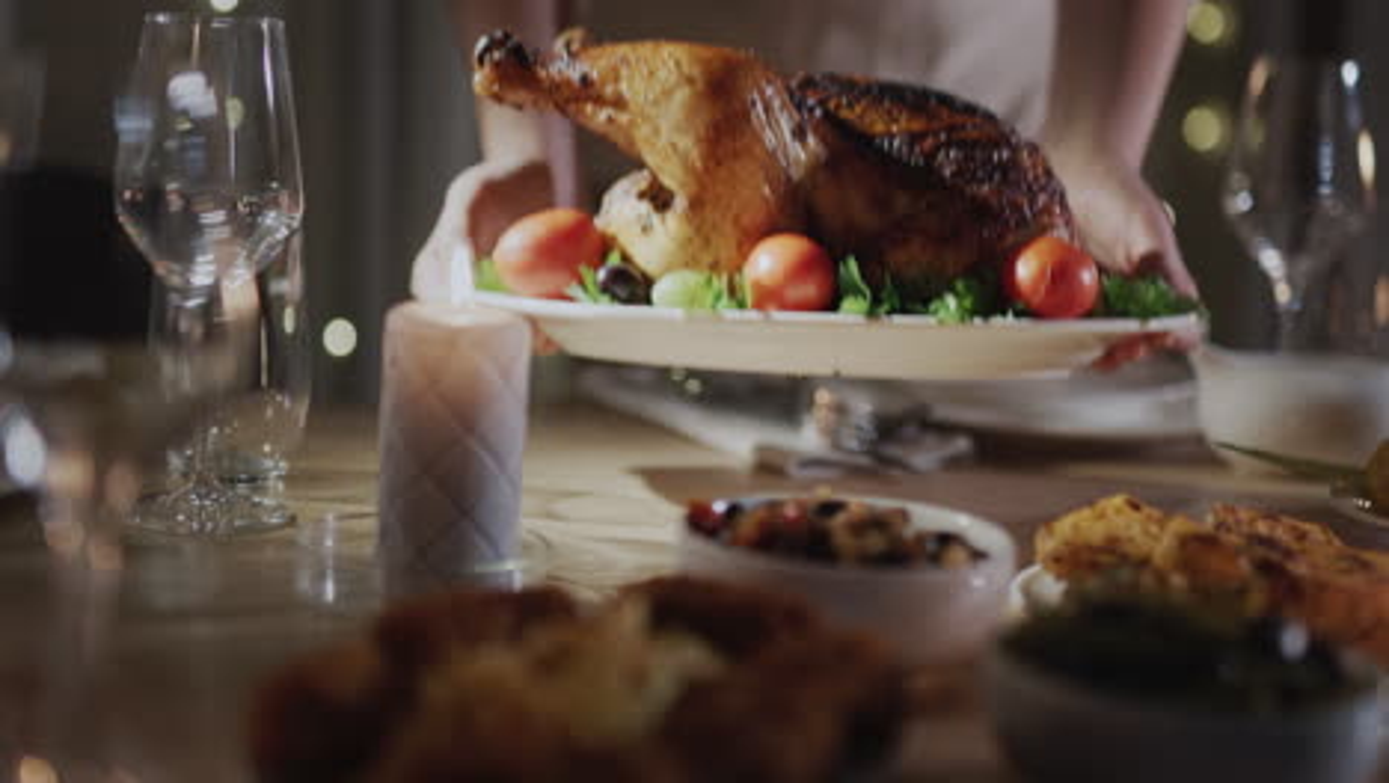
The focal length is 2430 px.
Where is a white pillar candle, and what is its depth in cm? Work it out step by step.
Location: (452, 446)
Opposite edges: (443, 585), (458, 306)
Size in pixels = √((458 - 443)² + (585 - 306)²) = 279 px
Physical size ≈ 11.8 cm
Depth = focal length × physical size / size in pixels = 2430 × 11.8 / 279 = 102.8 cm
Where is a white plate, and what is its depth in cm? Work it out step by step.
Location: (829, 339)
Opposite edges: (473, 298), (1191, 333)
Size in pixels = √((1191 - 473)² + (333 - 298)²) = 719 px
Physical size ≈ 34.9 cm
Depth = focal length × physical size / size in pixels = 2430 × 34.9 / 719 = 118.0 cm
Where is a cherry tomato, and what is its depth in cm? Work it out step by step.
Location: (547, 253)
Opposite edges: (497, 271), (598, 229)
Size in pixels = √((598 - 497)² + (271 - 229)²) = 109 px
Physical size ≈ 5.8 cm
Depth = focal length × physical size / size in pixels = 2430 × 5.8 / 109 = 129.3 cm
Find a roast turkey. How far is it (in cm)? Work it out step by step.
Location: (785, 158)
Opposite edges: (476, 87), (1069, 223)
Size in pixels = √((1069 - 476)² + (223 - 87)²) = 608 px
Physical size ≈ 33.3 cm
Depth = focal length × physical size / size in pixels = 2430 × 33.3 / 608 = 133.1 cm
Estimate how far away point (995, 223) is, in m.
1.339
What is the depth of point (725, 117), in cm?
132.4
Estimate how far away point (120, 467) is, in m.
0.802
